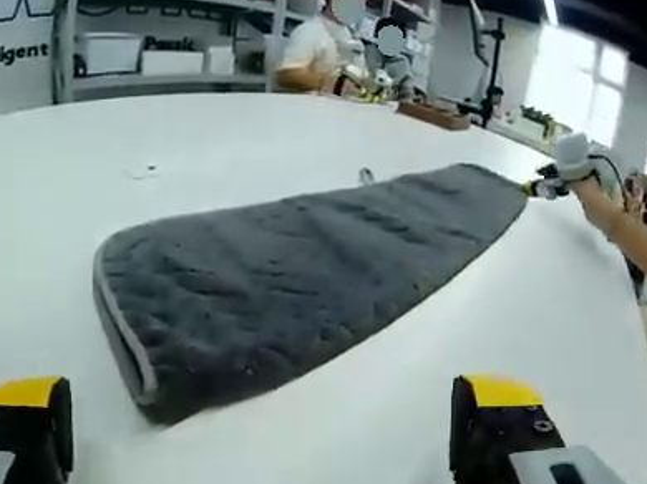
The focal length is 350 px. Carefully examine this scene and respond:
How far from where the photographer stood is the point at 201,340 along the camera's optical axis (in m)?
0.167

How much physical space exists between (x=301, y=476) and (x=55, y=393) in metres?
0.105

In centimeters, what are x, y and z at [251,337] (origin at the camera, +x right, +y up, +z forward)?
(-3.7, -5.1, 18.0)

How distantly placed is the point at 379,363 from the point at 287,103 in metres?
1.003

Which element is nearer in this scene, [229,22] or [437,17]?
[229,22]

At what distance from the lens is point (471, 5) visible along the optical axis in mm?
1604

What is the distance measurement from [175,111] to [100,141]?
0.292 meters

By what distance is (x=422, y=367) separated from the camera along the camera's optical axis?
0.664 ft

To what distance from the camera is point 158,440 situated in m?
0.125

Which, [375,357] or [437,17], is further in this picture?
[437,17]

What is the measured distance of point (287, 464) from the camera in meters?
0.132

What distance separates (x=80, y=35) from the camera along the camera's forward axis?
1.517 metres

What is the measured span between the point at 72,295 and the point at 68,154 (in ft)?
1.048

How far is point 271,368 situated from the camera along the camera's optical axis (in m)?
0.168

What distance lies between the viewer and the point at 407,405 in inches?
6.88

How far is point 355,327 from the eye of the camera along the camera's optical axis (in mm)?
211

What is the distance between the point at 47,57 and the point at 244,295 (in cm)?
256.8

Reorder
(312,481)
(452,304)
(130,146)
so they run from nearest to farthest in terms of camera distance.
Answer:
(312,481), (452,304), (130,146)

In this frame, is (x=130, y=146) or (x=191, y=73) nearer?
(x=130, y=146)

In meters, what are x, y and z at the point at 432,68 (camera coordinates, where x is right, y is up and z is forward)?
(1.996, 2.922, 5.364)

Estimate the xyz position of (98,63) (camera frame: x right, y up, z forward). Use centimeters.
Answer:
(-134.4, 111.5, 163.4)

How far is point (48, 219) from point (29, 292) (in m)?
0.107

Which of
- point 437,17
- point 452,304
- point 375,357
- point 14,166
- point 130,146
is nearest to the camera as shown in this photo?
point 375,357
